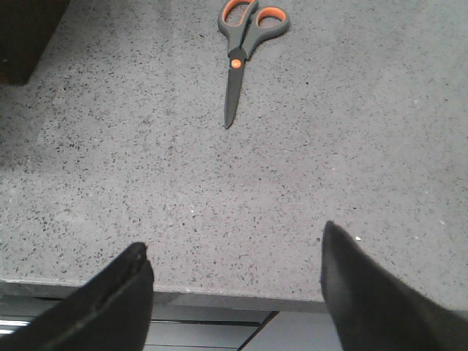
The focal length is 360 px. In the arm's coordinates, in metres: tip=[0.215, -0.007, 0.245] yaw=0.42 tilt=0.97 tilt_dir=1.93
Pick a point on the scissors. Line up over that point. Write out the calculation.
Scissors: pixel (246, 34)
Going straight down, the gripper lands at: (220, 343)
Error right in the picture ≈ 0.024 m
Error up in the picture ≈ 0.308 m
Picture right, in the arm's axes = (cos(yaw), sin(yaw)) = (cos(0.42), sin(0.42)) = (0.913, 0.408)
Picture up, in the arm's axes = (-sin(yaw), cos(yaw)) = (-0.408, 0.913)
Move = error right · picture right + error up · picture up = 0.024 · (0.913, 0.408) + 0.308 · (-0.408, 0.913) = (-0.104, 0.291) m
New position = tip + move = (0.215, -0.007) + (-0.104, 0.291) = (0.111, 0.284) m
Distance to move = √((-0.104)² + 0.291²) = 0.309 m
Lined up before the move (within 0.02 m)? 0.309 ≥ 0.02, so no
